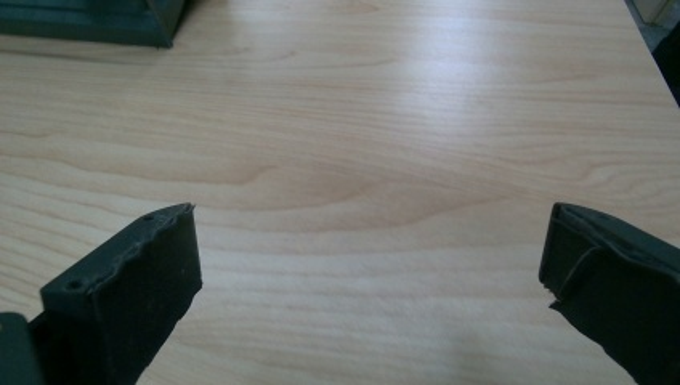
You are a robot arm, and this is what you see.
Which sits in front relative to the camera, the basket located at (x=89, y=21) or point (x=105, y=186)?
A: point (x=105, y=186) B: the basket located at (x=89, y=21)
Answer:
A
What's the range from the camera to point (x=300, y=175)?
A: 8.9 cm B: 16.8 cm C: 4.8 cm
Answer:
B
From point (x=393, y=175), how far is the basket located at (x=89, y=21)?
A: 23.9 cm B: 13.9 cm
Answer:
A
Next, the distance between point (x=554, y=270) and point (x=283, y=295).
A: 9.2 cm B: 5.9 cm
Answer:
A
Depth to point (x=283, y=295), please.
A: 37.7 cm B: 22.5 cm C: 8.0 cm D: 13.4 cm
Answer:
D
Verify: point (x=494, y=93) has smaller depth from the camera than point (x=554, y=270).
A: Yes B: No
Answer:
B
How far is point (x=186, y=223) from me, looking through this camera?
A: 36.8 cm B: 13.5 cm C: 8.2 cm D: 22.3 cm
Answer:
C
